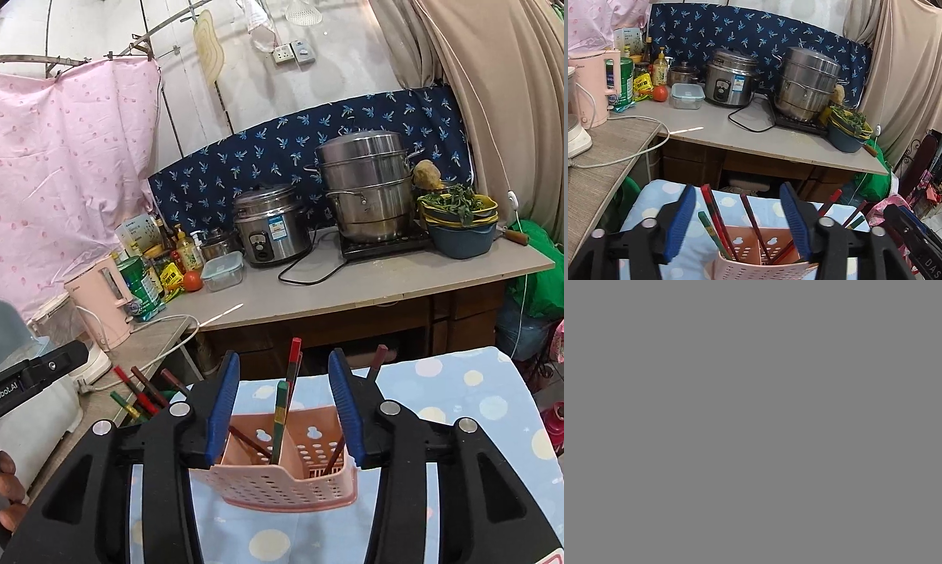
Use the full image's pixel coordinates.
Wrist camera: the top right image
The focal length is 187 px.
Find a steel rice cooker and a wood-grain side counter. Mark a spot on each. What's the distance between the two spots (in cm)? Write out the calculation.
Steel rice cooker: at (730, 77), depth ≈ 80.5 cm
Wood-grain side counter: at (585, 183), depth ≈ 31.1 cm
Difference across the image ≈ 49.0 cm
Depth difference = 80.5 - 31.1 = 49.4 cm
Total distance = sqrt(difference across the image^2 + depth difference^2) = sqrt(49.0^2 + 49.4^2) = 69.6 cm
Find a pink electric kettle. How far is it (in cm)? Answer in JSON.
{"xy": [596, 88], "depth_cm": 44.9}
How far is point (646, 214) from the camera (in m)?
0.371
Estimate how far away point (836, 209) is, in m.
0.487
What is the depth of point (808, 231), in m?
0.072
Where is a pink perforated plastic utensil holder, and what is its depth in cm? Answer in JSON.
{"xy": [758, 274], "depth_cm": 21.9}
